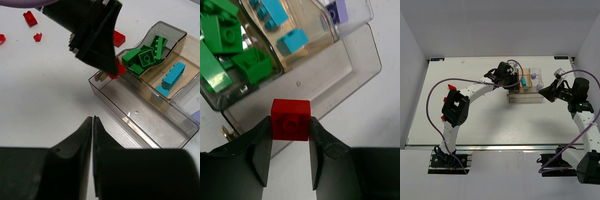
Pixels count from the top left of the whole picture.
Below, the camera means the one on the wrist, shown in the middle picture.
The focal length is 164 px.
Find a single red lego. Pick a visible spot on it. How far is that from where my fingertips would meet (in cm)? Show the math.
Where the fingertips would meet: pixel (290, 120), depth ~ 14.9 cm
Single red lego: pixel (291, 119), depth ~ 13.2 cm
Ahead = object depth - fingertip depth = 13.2 - 14.9 = -1.7 cm
Right of the fingertips ~ 0.1 cm
Down from the fingertips ~ -0.2 cm
Distance = sqrt(ahead**2 + right**2 + down**2) = sqrt((-1.7)**2 + 0.1**2 + (-0.2)**2) = 1.7 cm
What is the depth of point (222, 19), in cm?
14.9
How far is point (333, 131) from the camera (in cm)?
30.6
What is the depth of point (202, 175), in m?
0.045
